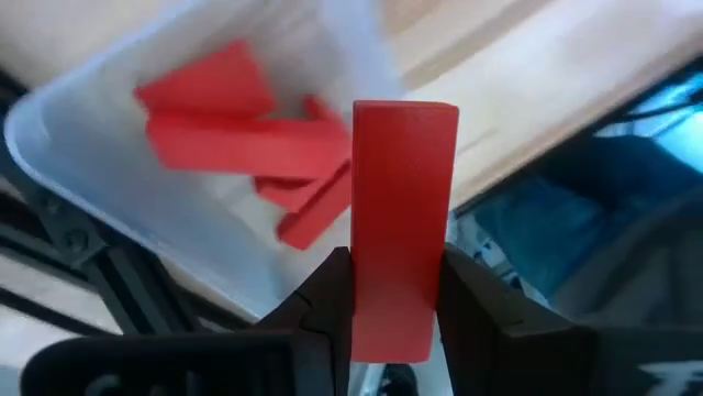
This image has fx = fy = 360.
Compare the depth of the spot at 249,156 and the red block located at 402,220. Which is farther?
spot at 249,156
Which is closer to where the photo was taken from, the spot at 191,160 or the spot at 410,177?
spot at 410,177
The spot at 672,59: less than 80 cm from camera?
yes
